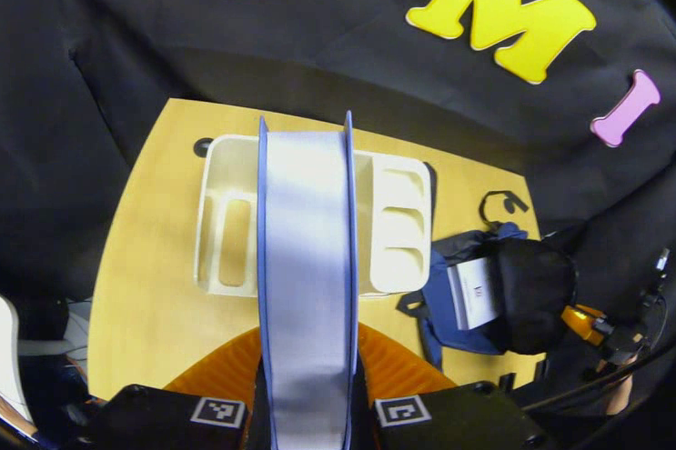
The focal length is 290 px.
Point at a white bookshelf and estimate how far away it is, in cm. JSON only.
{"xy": [229, 228], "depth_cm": 51.2}
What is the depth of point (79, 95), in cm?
50.4
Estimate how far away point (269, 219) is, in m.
0.109
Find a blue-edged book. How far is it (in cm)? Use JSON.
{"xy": [307, 274], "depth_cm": 10.5}
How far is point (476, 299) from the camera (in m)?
0.527
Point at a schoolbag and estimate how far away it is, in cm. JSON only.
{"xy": [461, 301], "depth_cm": 52.8}
